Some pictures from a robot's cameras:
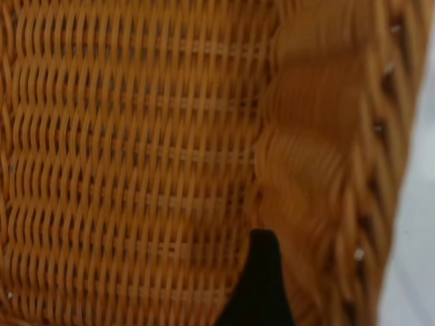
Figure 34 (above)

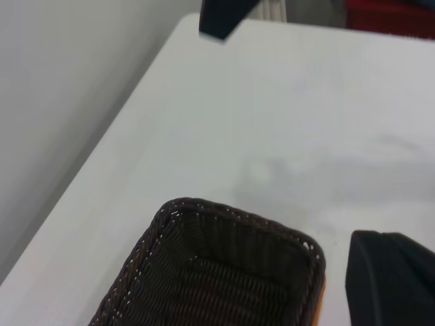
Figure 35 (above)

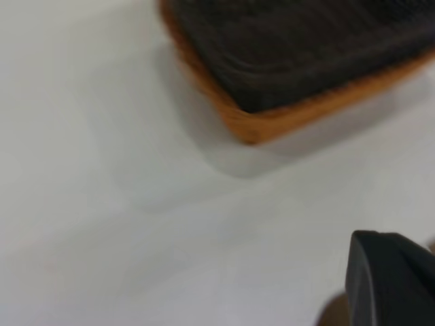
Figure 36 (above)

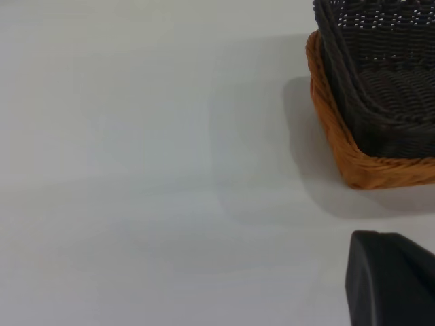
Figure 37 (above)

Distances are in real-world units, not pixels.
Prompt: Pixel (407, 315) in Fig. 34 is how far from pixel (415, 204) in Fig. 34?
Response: 59 millimeters.

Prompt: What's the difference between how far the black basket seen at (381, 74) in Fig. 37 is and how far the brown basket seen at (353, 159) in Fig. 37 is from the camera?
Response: 124 millimeters.

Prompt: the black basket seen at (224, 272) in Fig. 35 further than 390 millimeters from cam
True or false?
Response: True.

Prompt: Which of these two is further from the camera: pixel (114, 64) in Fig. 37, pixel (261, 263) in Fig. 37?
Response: Pixel (114, 64) in Fig. 37.

